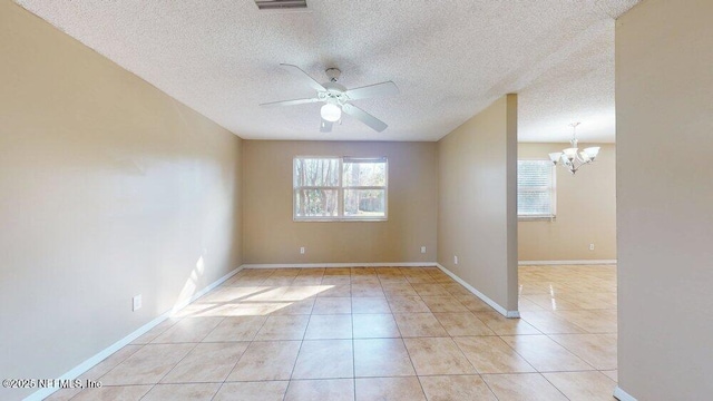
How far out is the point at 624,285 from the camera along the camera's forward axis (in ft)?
5.66

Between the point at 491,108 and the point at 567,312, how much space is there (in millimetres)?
2574

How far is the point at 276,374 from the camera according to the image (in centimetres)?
203

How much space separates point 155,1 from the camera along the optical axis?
161cm

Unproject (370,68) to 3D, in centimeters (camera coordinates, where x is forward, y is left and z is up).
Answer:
(240, -12, 117)

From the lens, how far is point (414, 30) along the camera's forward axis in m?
1.88

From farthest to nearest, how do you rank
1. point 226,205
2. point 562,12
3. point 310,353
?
point 226,205, point 310,353, point 562,12

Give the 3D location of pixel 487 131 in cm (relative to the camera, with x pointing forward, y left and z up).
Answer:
(345, -167, 87)

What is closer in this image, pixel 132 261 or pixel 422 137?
pixel 132 261

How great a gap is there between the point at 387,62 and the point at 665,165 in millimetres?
1932

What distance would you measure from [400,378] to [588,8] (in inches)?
108

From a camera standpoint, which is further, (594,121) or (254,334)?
(594,121)

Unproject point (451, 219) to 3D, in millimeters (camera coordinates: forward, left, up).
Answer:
(4656, -1640, -336)

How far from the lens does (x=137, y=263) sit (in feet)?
8.37

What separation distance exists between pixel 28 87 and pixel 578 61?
405cm

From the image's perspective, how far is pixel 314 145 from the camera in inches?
209

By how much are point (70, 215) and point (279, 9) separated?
205 centimetres

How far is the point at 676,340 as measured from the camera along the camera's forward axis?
4.72 ft

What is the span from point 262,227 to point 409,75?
156 inches

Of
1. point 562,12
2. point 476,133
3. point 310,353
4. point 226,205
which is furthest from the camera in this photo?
point 226,205

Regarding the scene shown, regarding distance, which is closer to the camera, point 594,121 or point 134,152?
point 134,152

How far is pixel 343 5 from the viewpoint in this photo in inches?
64.5

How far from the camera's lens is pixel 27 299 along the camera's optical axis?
1682 mm
